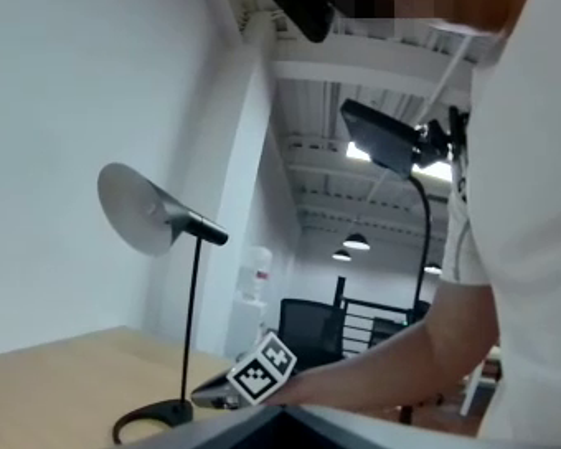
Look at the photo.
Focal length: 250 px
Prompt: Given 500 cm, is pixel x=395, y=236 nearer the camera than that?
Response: yes

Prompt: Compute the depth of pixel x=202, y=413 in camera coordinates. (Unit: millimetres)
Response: about 436 mm

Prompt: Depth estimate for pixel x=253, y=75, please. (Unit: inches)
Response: about 54.3 in

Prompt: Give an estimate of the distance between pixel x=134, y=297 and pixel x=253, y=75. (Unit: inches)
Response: about 52.3 in

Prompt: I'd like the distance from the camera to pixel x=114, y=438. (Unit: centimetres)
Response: about 27.6 cm

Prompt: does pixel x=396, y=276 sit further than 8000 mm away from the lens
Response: no

